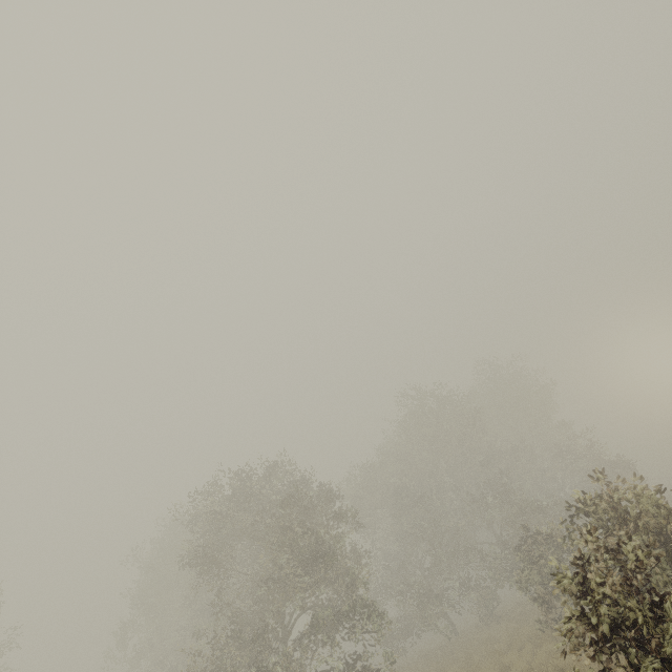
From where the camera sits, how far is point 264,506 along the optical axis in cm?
1762

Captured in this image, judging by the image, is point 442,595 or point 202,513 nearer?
point 202,513

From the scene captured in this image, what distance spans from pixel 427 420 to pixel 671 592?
2503 cm

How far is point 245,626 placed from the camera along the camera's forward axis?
1712 cm

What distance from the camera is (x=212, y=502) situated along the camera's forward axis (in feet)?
55.1

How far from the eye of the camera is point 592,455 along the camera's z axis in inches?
1157

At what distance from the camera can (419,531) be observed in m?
24.7

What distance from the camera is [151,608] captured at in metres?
26.5

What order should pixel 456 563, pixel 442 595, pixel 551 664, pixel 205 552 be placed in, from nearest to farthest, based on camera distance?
pixel 551 664
pixel 205 552
pixel 442 595
pixel 456 563

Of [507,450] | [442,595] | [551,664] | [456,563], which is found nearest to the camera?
[551,664]

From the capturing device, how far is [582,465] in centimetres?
2786

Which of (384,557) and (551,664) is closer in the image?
(551,664)

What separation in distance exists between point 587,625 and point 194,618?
2589 cm

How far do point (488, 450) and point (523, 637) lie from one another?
1556 centimetres

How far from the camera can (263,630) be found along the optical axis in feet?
43.1

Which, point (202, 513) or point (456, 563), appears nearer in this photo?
point (202, 513)

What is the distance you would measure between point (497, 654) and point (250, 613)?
10934 mm

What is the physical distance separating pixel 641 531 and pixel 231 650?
1579 centimetres

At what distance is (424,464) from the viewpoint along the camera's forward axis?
96.6 feet

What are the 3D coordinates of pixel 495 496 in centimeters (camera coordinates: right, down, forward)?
(1091, 1098, 2305)

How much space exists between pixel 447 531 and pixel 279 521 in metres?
15.6

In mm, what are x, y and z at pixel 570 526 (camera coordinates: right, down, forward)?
(5937, 4821, 8500)
